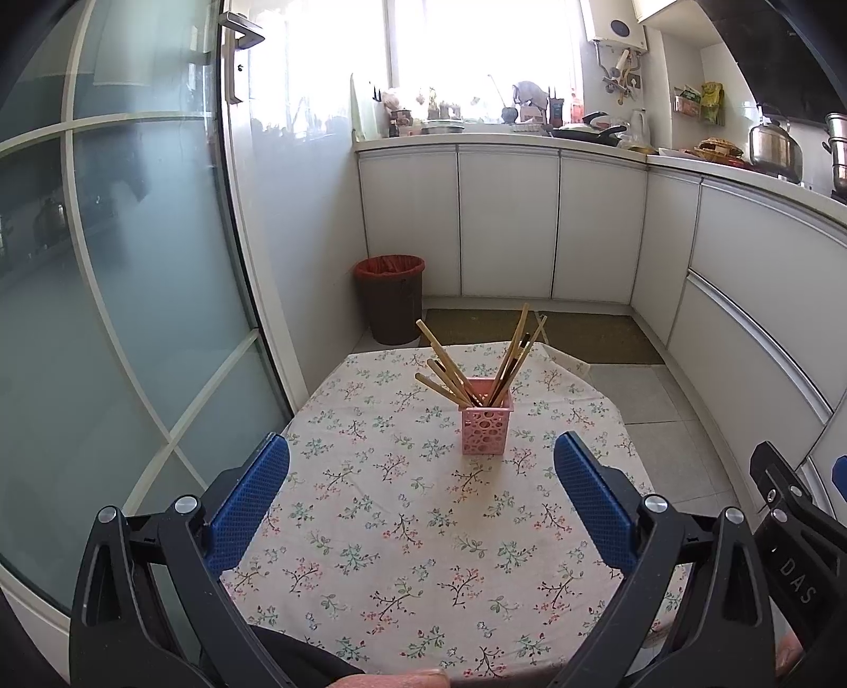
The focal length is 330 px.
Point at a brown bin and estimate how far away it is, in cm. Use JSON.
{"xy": [390, 299], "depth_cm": 116.2}
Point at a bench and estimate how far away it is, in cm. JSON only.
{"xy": [370, 530], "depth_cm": 38.7}
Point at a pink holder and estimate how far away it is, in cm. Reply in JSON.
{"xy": [485, 424], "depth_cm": 45.8}
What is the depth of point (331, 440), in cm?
53.1
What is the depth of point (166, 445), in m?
0.281
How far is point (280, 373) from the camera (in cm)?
56.1
